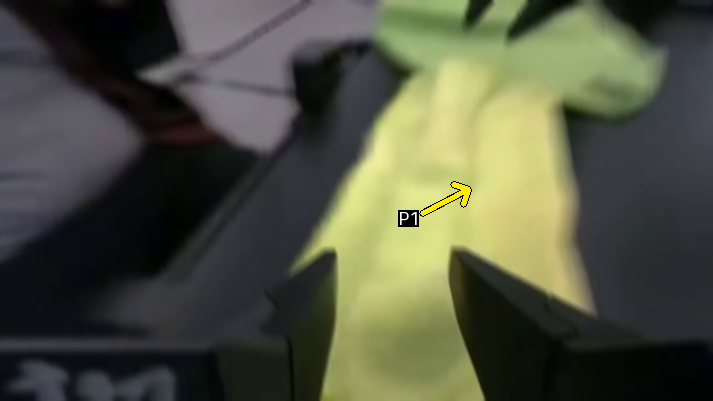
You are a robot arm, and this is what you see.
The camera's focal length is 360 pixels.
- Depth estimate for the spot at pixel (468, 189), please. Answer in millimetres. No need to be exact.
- Approximately 216 millimetres.
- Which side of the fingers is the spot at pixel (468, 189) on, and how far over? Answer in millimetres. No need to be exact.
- 56 millimetres to the right.
